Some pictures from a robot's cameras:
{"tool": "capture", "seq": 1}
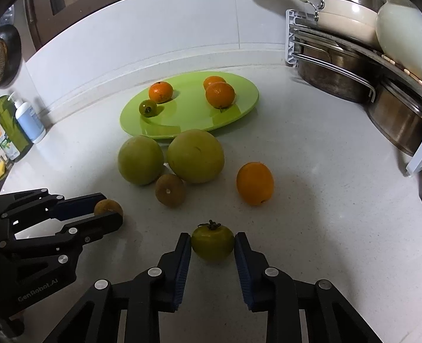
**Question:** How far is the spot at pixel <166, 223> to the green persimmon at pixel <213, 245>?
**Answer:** 0.060 m

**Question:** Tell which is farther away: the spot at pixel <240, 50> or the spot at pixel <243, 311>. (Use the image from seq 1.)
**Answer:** the spot at pixel <240, 50>

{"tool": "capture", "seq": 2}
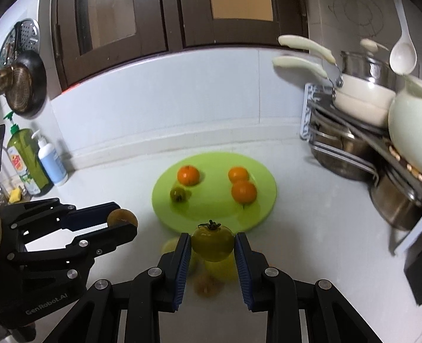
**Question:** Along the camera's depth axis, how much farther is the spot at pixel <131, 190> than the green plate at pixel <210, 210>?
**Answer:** 0.069 m

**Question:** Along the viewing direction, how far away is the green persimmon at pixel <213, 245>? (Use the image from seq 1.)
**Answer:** 0.107 m

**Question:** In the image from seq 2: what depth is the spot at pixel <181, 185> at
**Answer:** 0.347 m

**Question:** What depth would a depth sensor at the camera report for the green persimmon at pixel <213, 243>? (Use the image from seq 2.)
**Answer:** 0.108 m

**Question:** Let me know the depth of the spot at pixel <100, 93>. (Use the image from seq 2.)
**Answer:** 0.379 m

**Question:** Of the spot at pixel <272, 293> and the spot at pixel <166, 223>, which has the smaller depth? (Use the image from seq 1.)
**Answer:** the spot at pixel <272, 293>

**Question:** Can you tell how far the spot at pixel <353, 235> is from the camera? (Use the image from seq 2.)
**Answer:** 0.214 m

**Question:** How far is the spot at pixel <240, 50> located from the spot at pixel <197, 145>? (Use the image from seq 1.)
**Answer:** 0.377 m

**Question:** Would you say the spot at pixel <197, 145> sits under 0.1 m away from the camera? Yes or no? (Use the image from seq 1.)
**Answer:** no

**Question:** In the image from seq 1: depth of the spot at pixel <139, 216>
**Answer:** 0.158 m

